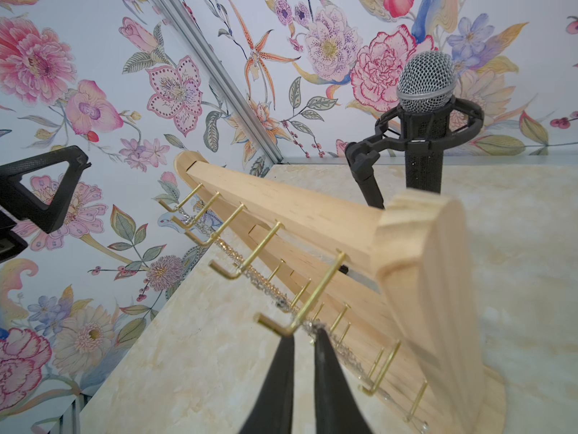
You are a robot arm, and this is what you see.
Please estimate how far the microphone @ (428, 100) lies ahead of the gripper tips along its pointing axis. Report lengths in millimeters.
175
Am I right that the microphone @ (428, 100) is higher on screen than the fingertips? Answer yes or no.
Yes
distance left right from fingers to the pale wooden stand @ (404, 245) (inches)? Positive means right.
0.9
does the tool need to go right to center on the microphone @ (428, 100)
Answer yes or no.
Yes
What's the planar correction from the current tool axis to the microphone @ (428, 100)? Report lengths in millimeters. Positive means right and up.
(111, 71)
